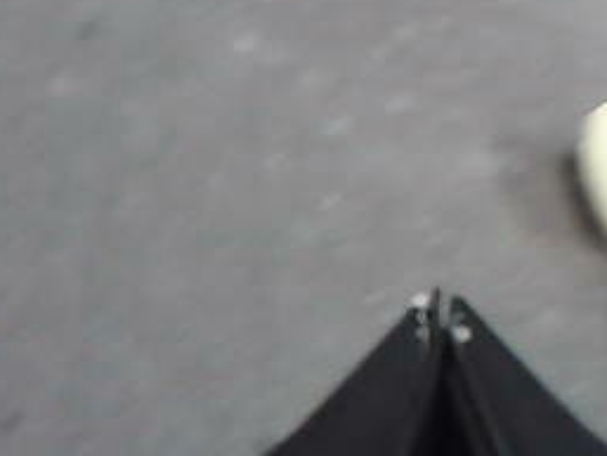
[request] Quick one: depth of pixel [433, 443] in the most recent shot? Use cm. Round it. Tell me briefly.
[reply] Depth: 12 centimeters.
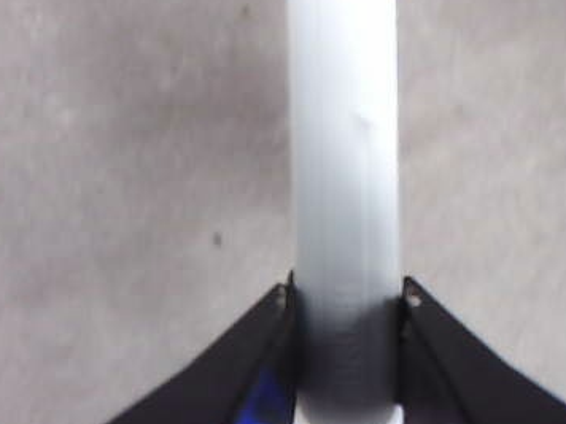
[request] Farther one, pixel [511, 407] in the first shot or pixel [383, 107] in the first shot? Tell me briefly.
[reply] Probably pixel [383, 107] in the first shot.
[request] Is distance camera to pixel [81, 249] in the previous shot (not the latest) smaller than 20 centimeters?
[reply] no
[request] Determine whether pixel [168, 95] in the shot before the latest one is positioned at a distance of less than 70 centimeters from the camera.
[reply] yes
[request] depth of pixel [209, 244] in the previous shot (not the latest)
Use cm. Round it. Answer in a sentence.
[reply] I'd say 41 centimeters.
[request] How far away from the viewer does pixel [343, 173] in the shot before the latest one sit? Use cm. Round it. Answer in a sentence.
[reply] It's 47 centimeters away.
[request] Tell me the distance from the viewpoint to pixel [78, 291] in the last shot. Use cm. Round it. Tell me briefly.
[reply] About 34 centimeters from the camera.
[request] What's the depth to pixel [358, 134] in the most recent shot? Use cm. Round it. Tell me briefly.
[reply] 11 centimeters.
